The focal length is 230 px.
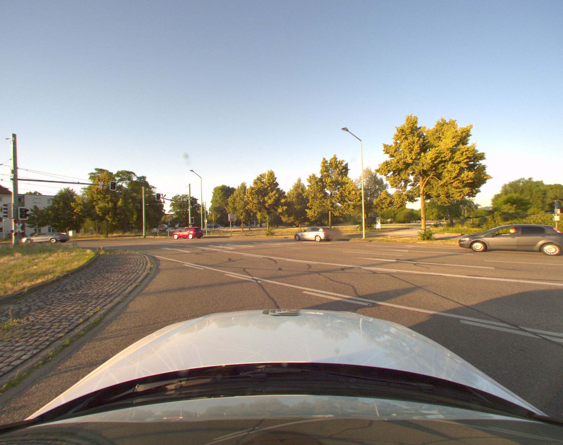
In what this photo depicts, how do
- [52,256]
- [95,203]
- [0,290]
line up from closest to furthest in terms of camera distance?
[0,290]
[52,256]
[95,203]

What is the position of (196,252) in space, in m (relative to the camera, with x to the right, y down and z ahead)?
(-5.06, 1.75, 13.76)

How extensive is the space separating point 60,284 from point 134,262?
3801mm

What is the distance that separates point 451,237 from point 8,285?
2674 centimetres

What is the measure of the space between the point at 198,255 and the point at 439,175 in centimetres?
2007

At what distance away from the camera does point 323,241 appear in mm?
21005

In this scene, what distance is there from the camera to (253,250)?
47.3ft

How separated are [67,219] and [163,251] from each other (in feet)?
149

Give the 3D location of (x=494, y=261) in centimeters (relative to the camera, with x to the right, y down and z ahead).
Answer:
(834, 152, 923)

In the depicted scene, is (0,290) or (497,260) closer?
(0,290)

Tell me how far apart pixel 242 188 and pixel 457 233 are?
34.2 m

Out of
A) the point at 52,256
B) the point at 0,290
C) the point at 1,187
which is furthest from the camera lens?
the point at 1,187

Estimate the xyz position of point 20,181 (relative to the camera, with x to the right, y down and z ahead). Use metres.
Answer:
(-20.23, -3.16, 17.64)

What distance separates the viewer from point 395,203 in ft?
67.4

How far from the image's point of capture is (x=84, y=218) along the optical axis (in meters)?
47.0

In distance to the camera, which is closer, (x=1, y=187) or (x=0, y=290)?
(x=0, y=290)

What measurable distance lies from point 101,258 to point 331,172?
2290 cm

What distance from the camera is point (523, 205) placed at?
59778 millimetres

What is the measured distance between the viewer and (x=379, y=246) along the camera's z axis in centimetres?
1614

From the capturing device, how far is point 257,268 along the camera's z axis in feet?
26.5

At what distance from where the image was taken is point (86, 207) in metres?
38.7

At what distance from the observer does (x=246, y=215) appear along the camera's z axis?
4479 cm

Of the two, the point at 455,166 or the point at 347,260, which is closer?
the point at 347,260
